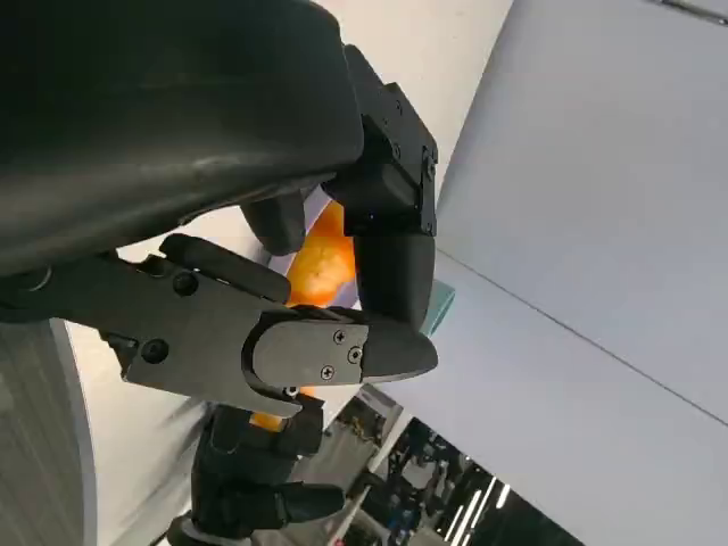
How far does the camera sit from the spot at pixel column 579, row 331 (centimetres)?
roughly 64.8 centimetres
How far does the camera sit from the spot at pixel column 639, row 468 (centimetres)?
roughly 65.2 centimetres
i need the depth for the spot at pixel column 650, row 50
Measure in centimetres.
roughly 48.2 centimetres
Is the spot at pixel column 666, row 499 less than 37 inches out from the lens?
yes
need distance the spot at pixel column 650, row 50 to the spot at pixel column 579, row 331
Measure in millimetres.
roughly 368 millimetres
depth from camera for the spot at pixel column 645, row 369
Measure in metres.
roughly 0.607 metres
